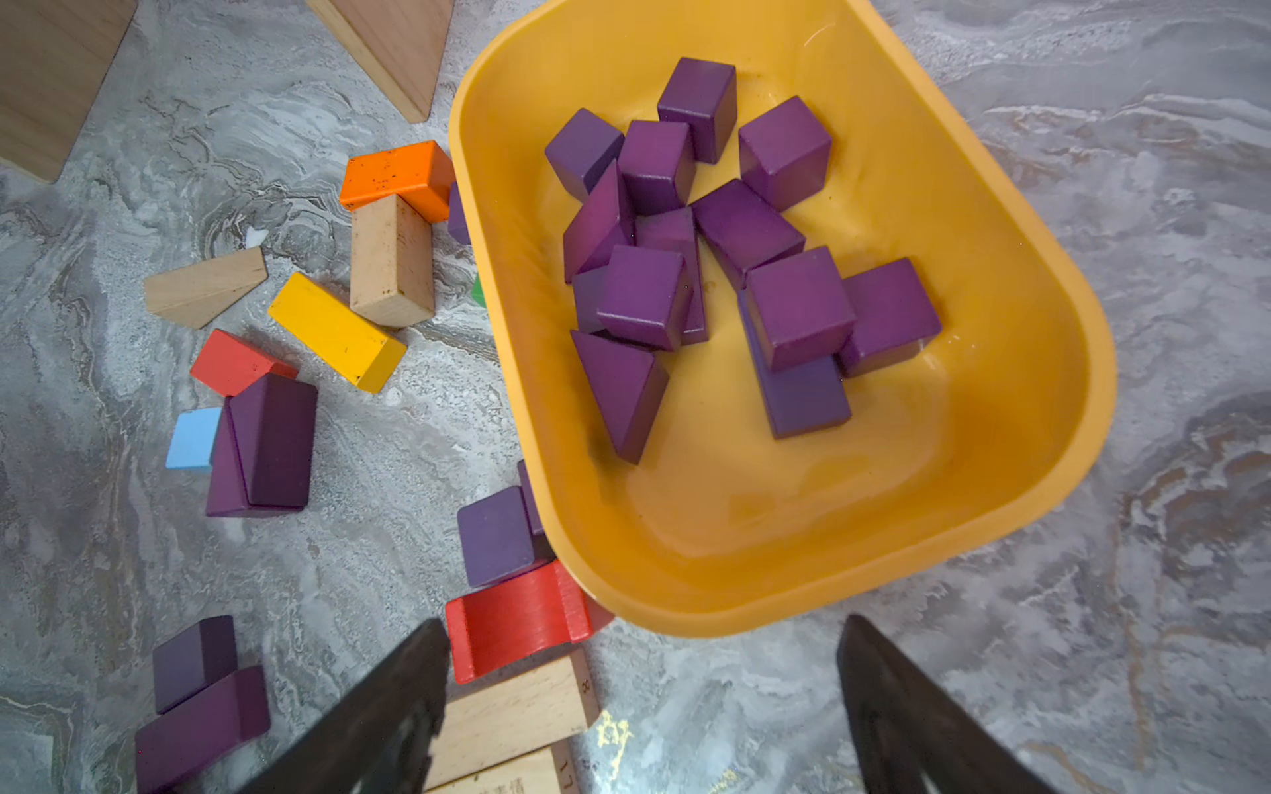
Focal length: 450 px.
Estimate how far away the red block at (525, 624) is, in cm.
17.3
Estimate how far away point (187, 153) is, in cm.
35.6
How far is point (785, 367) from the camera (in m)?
0.174
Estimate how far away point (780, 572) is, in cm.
13.9
